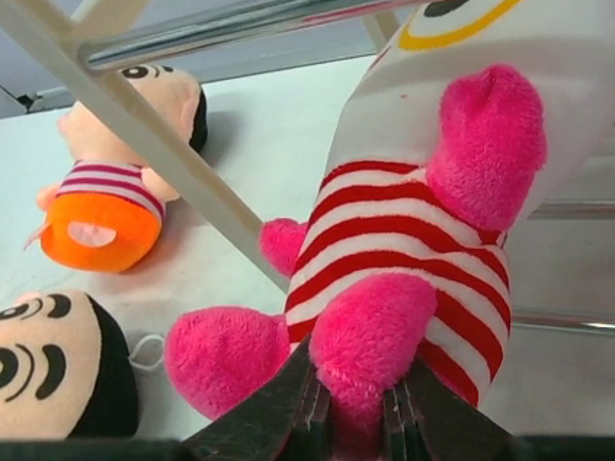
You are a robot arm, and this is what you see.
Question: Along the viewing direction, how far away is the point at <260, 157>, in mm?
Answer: Somewhere near 449 millimeters.

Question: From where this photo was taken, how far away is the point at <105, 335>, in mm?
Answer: Maybe 341 millimeters.

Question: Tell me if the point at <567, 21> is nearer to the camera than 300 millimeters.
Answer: yes

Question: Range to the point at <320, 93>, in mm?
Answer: Roughly 459 millimeters from the viewpoint.

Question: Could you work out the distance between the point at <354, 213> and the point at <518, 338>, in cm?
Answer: About 15.0 centimeters, straight-line.

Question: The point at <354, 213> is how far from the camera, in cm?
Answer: Approximately 15.4 centimeters.

